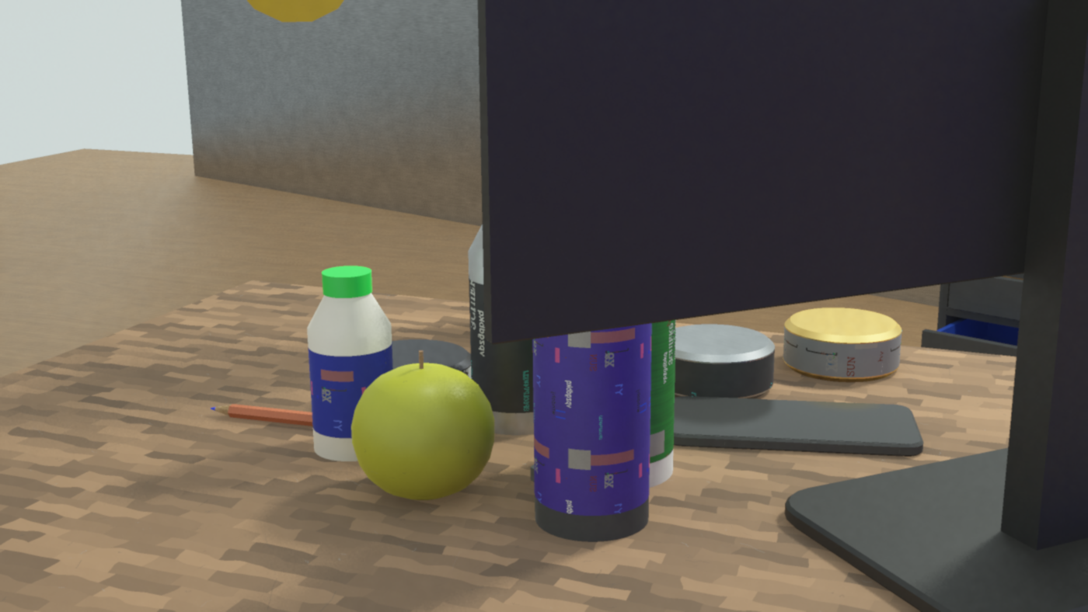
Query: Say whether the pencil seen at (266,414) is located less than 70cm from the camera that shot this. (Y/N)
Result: N
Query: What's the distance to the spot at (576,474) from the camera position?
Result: 67.1cm
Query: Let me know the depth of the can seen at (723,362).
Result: 87.7cm
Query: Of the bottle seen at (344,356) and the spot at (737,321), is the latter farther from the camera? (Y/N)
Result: Y
